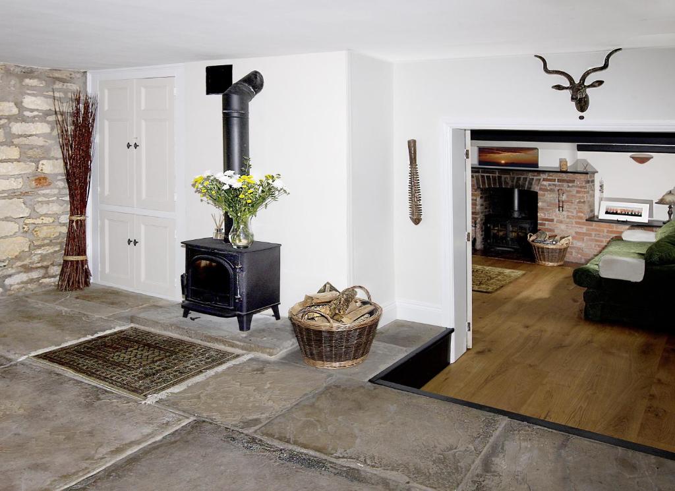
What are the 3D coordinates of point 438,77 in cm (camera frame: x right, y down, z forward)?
(76, -127, 476)

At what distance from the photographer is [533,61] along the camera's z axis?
4379 mm

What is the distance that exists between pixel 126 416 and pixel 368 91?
2779 mm

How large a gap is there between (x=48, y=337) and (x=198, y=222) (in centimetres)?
145

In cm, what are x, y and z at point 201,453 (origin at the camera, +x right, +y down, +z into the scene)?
(-64, 97, 295)

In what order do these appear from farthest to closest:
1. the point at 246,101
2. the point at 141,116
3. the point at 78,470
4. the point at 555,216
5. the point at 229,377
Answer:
the point at 555,216 > the point at 141,116 > the point at 246,101 > the point at 229,377 > the point at 78,470

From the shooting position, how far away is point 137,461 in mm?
2873

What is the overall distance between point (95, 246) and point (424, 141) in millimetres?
3340

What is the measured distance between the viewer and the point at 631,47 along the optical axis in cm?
401

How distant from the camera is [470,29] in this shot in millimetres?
3545

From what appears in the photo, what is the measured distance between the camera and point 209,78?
503 centimetres

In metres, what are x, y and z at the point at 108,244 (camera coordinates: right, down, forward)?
(-2.17, -0.01, 5.97)

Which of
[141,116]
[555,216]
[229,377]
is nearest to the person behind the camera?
[229,377]

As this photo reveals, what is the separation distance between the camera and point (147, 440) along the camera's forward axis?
3061 millimetres

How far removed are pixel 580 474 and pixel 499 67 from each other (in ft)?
9.33

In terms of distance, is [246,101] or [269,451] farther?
[246,101]

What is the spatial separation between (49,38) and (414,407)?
3.27 m

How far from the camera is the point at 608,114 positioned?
163 inches

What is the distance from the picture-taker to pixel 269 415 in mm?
3348

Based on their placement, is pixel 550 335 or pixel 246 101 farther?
pixel 550 335

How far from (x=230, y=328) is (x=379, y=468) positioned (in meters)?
2.04

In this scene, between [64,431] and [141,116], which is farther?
[141,116]

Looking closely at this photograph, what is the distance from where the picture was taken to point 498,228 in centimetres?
1030
